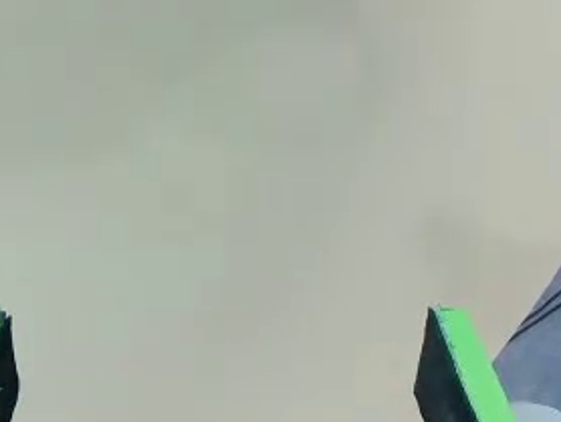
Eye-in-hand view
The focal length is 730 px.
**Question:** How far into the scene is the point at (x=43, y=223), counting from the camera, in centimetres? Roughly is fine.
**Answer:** 35 cm

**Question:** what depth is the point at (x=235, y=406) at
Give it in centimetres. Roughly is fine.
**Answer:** 34 cm

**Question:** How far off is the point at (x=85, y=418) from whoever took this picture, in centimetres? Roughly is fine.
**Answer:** 35 cm

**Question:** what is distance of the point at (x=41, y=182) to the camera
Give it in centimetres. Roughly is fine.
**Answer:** 35 cm

